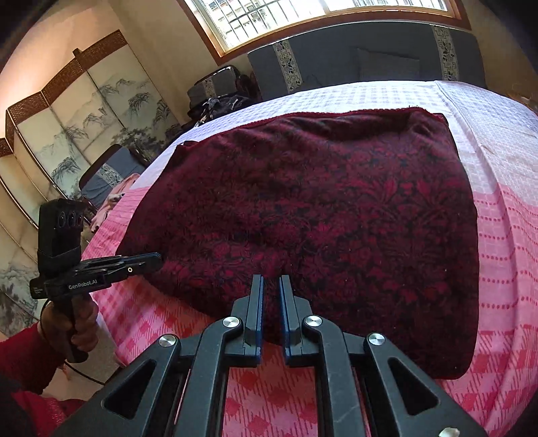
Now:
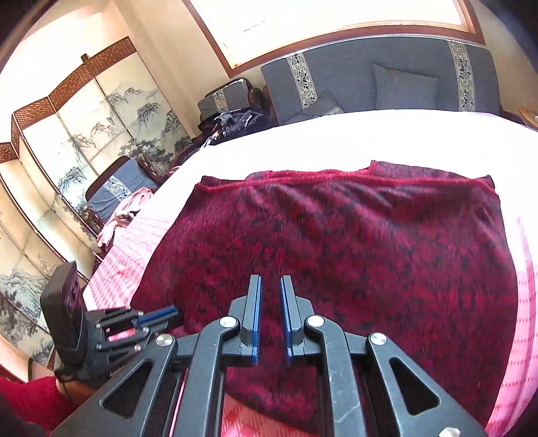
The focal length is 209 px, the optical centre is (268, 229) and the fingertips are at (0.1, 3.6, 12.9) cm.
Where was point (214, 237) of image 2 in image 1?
[191, 182]
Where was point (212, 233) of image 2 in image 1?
[189, 178]
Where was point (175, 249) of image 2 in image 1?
[157, 200]
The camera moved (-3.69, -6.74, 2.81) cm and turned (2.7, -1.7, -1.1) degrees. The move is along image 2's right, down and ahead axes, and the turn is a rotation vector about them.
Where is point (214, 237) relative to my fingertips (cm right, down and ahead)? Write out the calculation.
Same point in image 1: (191, 182)
Lens distortion: too large to triangulate
Depth by eye ≈ 22.6 cm
Right of the camera ≈ -6.0 cm
Down from the camera ≈ 1.0 cm
Offset = (right, down, depth) - fingertips = (-6.0, 1.0, 22.6) - (0.1, 3.6, 12.9) = (-6.1, -2.6, 9.7) cm
Between the fingers? no
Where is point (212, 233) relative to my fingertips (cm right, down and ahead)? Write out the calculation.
Same point in image 1: (189, 178)
Lens distortion: too large to triangulate
Depth by eye ≈ 23.1 cm
Right of the camera ≈ -6.4 cm
Down from the camera ≈ 0.5 cm
Offset = (right, down, depth) - fingertips = (-6.4, 0.5, 23.1) - (0.1, 3.6, 12.9) = (-6.5, -3.1, 10.2) cm
Between the fingers? no
